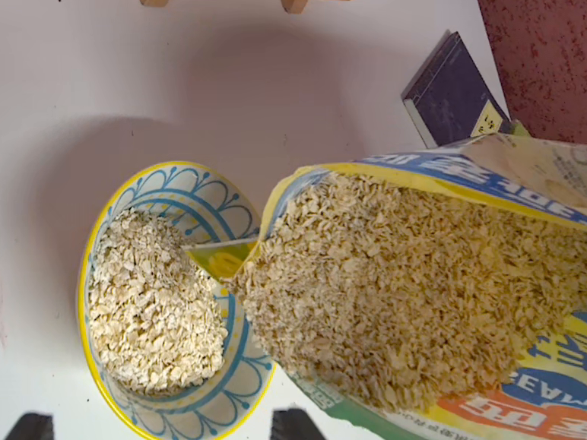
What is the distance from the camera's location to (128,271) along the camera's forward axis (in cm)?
23.2

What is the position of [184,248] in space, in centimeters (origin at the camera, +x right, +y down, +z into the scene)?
(-5.6, 1.3, 25.9)

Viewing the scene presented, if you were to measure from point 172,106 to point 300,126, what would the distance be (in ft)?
0.429

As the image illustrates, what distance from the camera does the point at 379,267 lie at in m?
0.214

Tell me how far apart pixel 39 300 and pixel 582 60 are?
2.591 feet

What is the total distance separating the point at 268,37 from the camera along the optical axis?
1.350ft

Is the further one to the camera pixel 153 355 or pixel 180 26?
pixel 180 26

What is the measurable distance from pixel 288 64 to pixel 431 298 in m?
0.264

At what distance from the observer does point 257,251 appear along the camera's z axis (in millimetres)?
217

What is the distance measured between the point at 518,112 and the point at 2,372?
31.50 inches

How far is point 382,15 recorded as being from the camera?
0.568 metres

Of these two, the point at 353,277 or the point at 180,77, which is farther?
the point at 180,77

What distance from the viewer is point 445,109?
61.2 cm

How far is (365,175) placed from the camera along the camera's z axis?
209mm

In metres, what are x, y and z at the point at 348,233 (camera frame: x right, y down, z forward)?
(0.019, 0.004, 0.215)

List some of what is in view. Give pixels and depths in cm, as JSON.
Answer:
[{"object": "oats", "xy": [386, 284], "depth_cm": 21.3}]

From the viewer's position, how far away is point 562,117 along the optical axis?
32.02 inches

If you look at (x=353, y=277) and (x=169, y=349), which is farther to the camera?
(x=169, y=349)
